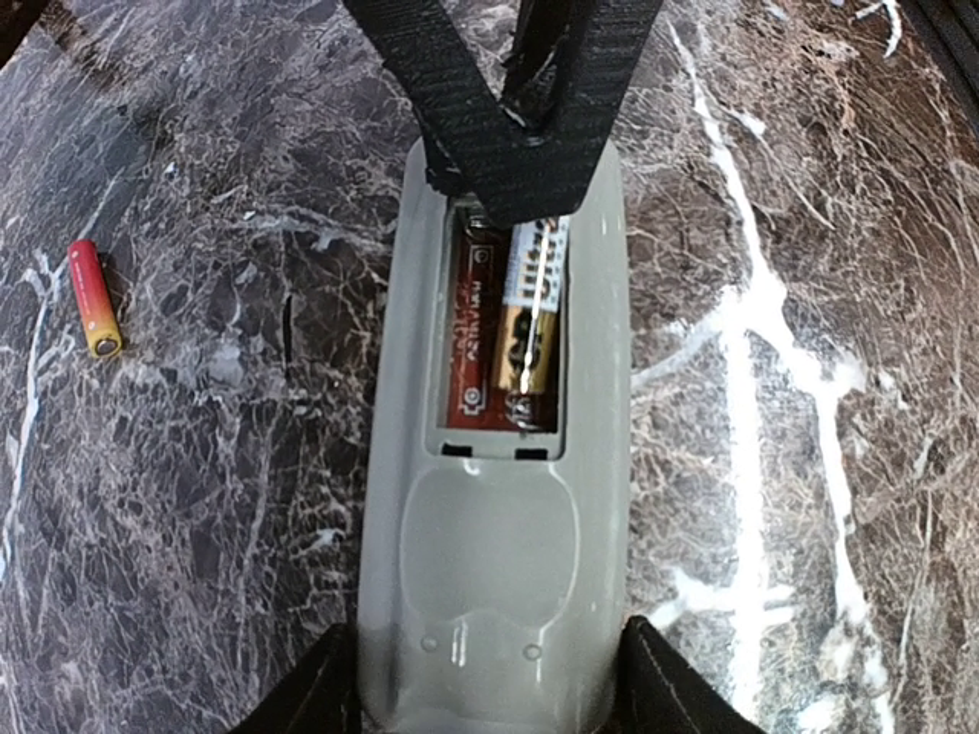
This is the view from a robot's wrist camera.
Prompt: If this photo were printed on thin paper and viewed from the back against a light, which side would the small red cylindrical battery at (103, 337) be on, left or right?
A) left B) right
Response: B) right

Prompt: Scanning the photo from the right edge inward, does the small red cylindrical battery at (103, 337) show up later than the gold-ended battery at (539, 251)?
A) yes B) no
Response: A) yes

